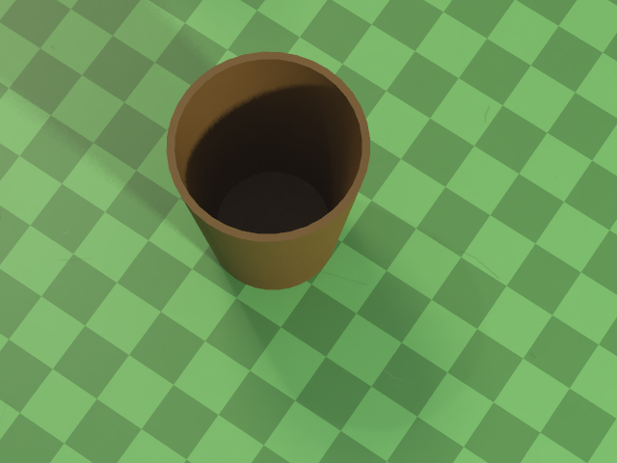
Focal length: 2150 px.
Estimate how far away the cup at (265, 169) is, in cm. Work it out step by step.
Actual span ≈ 7.4 cm
Edge pixels: (191, 213), (363, 113)
Apparent span = √((363 − 191)² + (213 − 113)²) = 199 px
Depth = focal length × actual span ÷ apparent span = 2150 × 7.4 ÷ 199 = 79.9 cm
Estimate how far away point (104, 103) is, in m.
0.891
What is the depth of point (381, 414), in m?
0.847
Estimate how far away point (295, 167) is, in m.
0.869
